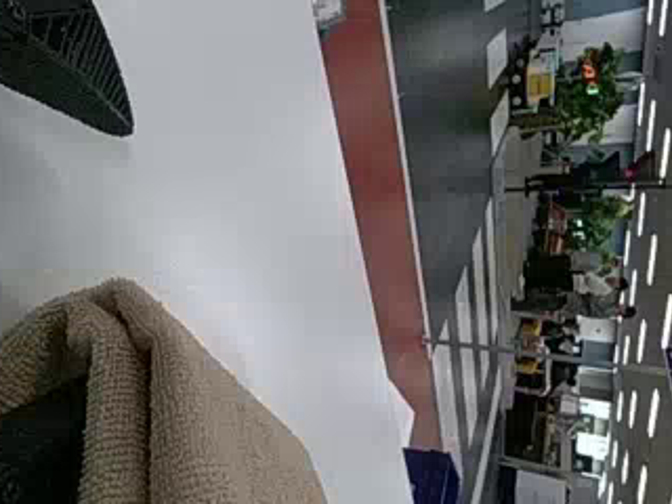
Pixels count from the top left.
Q: How much distance separates the camera from the surface at [645, 406]?
[A] 490cm [B] 204cm [C] 316cm [D] 760cm
A: D
Q: How much distance separates the camera from the surface at [406, 108]?
[A] 806cm [B] 311cm [C] 500cm
A: B
Q: how far past the surface at [89, 339] is the surface at [442, 265], depth-wise
[A] 199cm [B] 384cm
A: B
Q: Check: the surface at [656, 358] nearer than 1000cm to camera?
[A] Yes [B] No
A: A
